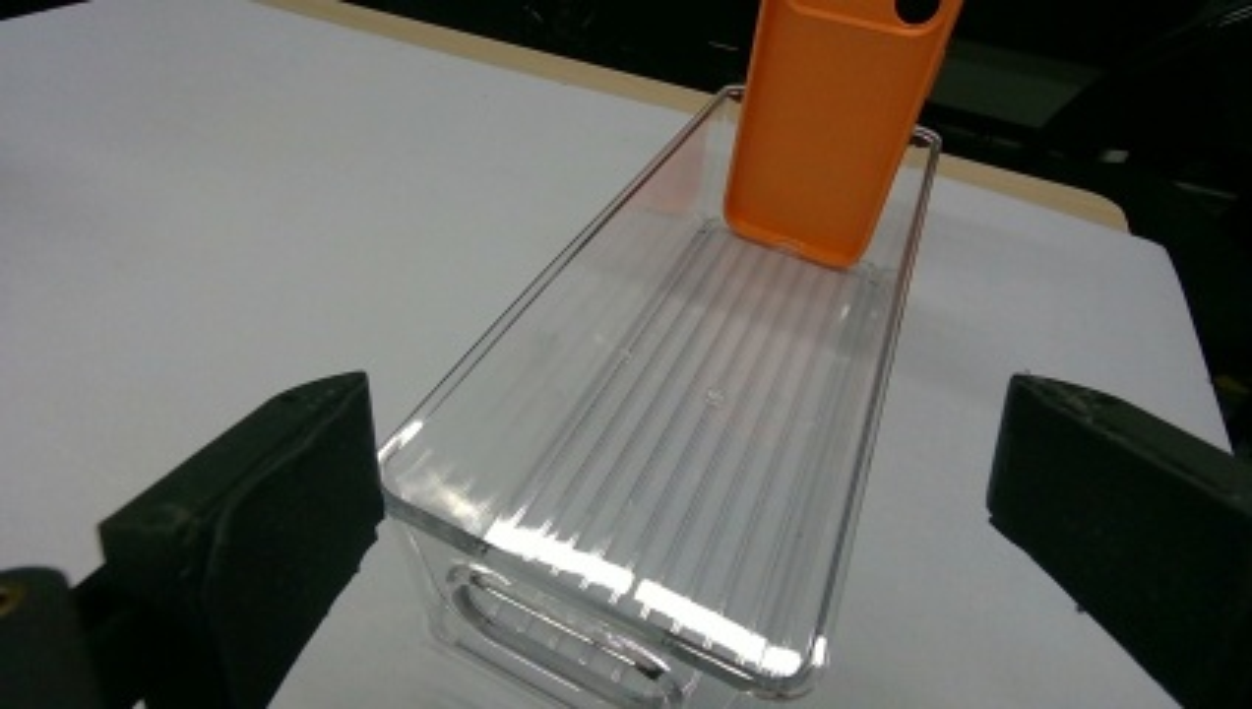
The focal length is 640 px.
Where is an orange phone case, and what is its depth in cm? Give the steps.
Position in the image: (845, 60)
Edge pixels: (748, 85), (908, 138)
Apparent size = √((908 − 748)² + (138 − 85)²) = 169 px
True size ≈ 7.4 cm
Depth = focal length × true size ÷ apparent size = 640 × 7.4 ÷ 169 = 28.0 cm
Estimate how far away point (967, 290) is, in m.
0.321
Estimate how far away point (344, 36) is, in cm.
51.3
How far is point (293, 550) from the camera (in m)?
0.067
